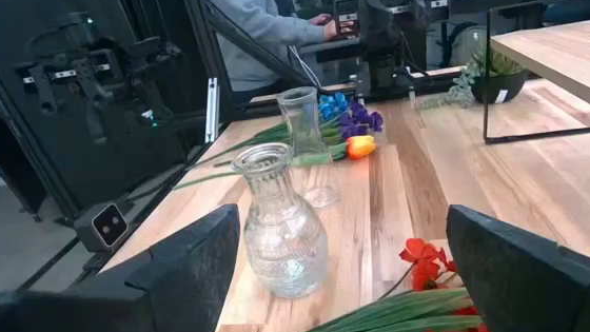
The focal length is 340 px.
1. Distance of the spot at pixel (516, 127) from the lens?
0.50 m.
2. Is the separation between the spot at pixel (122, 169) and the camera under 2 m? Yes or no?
No.
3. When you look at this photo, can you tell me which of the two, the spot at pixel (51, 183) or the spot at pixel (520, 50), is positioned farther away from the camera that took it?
The spot at pixel (51, 183).
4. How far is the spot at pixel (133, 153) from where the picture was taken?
2.55 m.
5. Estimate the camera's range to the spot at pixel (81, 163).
2.30 m.
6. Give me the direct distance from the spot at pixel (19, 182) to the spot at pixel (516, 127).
2.94 m.
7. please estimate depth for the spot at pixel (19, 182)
2.43 m.
